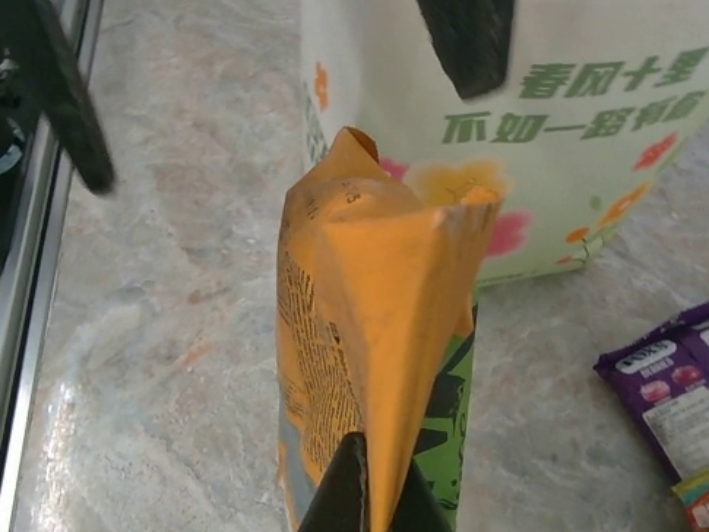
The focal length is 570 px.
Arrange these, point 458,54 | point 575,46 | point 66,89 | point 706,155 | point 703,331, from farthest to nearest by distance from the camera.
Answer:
1. point 706,155
2. point 703,331
3. point 575,46
4. point 458,54
5. point 66,89

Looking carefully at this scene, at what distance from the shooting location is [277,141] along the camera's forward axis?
49.0 centimetres

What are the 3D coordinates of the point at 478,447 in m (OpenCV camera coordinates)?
(0.078, 0.114, 0.360)

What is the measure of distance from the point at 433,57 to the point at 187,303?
0.844 ft

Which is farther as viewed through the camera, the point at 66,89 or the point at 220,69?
the point at 220,69

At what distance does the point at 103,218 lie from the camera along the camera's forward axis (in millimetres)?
432

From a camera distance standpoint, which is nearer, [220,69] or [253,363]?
[253,363]

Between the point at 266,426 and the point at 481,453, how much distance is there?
13.5 cm

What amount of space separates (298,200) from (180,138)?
39.8 cm

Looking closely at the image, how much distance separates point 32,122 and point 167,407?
0.280 meters

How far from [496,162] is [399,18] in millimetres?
93

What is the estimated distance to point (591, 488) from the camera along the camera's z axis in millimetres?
351

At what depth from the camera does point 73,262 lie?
0.409 meters

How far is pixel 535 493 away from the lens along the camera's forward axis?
34.7 centimetres

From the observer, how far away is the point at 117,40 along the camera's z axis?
547mm

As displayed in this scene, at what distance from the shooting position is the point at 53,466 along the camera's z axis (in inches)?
13.16

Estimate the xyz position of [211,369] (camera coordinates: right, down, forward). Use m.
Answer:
(-0.093, 0.067, 0.375)

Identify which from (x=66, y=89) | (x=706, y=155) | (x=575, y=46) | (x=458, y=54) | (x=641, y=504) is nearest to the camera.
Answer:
(x=66, y=89)

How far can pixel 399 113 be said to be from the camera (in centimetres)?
24.0

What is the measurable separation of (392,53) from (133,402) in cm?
26.6

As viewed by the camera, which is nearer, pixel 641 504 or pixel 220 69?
pixel 641 504

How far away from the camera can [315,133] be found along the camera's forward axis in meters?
0.331

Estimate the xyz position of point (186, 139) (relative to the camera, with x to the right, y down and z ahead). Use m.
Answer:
(-0.142, -0.107, 0.483)
